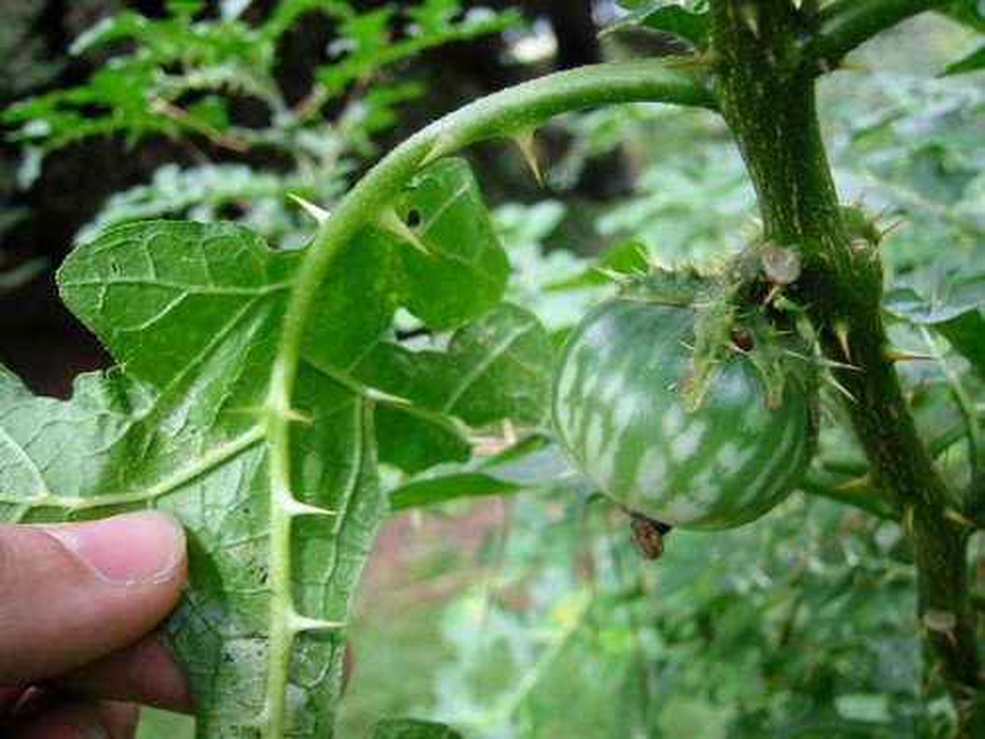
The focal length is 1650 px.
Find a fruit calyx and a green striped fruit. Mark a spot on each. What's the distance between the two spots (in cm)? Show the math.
Fruit calyx: pixel (727, 320), depth ~ 18.1 cm
Green striped fruit: pixel (666, 432), depth ~ 18.4 cm
Gap across the image ~ 1.4 cm
Depth gap = 18.4 - 18.1 = 0.3 cm
Total distance = sqrt(gap across the image**2 + depth gap**2) = sqrt(1.4**2 + 0.3**2) = 1.4 cm
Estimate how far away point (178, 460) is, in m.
0.204
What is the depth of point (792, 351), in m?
0.183
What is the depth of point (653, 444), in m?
0.184
